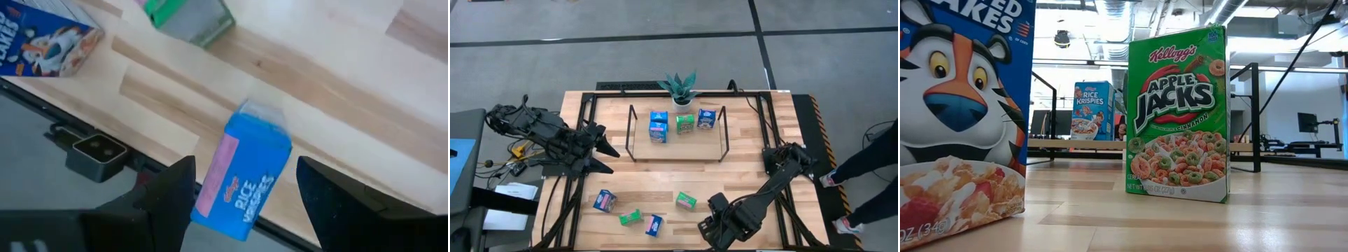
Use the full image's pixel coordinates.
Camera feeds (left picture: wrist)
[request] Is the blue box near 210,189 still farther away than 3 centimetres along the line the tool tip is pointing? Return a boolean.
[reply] False
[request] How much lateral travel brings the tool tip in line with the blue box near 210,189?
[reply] Looks like 2.0 centimetres left.
